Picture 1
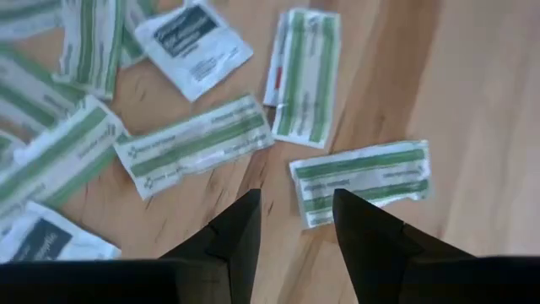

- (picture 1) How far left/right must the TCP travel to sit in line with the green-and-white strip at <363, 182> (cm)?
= right 4.5
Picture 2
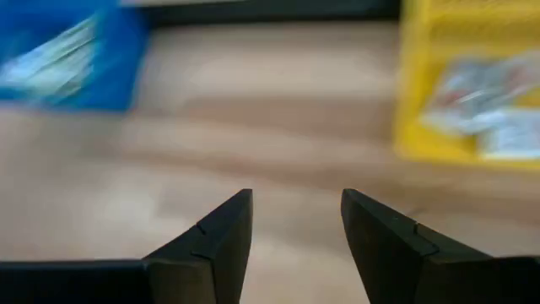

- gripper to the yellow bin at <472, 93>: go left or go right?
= right
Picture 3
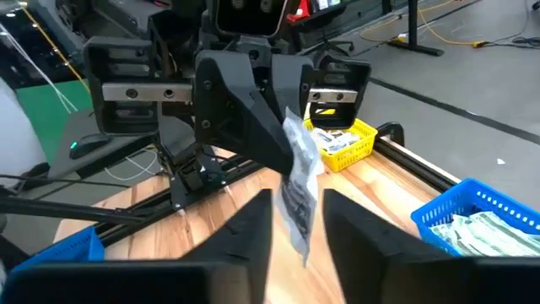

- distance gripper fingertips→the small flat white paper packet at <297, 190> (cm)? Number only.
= 0.8
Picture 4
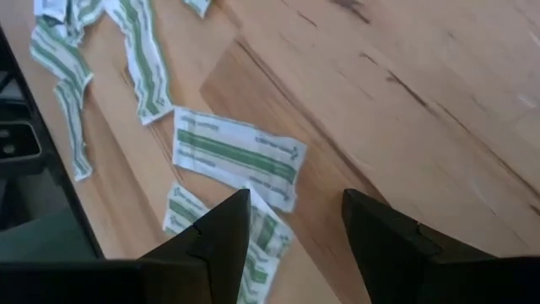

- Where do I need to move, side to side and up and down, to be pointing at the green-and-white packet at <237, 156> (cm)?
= left 2.9 / up 0.5
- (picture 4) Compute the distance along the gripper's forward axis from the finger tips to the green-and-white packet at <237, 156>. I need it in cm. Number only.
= 3.4
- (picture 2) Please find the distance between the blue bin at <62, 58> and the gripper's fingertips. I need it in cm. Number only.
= 28.3
